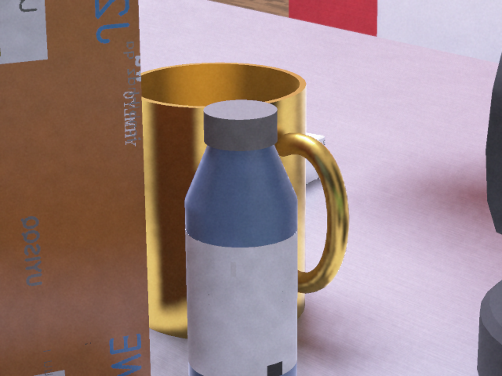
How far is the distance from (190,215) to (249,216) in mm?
27

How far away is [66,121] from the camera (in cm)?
55.9

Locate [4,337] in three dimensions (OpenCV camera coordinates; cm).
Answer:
(-10.0, 6.1, 57.5)

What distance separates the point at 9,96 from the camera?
1.793 feet

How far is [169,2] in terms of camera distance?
4.685ft

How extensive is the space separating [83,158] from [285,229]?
87 mm

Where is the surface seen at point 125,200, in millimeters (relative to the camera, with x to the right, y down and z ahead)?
(-52, 5, 579)

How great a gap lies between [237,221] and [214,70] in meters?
0.158

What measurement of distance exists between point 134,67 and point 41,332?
11.6 centimetres

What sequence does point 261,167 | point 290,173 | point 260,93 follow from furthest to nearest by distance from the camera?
point 260,93 → point 290,173 → point 261,167

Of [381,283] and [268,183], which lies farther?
[381,283]

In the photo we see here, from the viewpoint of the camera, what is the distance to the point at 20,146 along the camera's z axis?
0.554 meters

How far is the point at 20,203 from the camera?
1.841 ft

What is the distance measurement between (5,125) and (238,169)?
93mm

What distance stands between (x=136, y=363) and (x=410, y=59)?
0.641 m

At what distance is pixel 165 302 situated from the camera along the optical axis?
2.175 feet

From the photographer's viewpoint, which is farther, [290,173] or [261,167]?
[290,173]

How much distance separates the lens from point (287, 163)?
65.0cm

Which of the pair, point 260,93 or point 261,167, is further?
point 260,93

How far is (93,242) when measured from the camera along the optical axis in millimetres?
579

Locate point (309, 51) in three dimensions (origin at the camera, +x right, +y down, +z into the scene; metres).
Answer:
(0.050, -0.118, 1.221)

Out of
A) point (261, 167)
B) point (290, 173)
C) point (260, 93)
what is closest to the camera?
point (261, 167)

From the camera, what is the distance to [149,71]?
0.689m
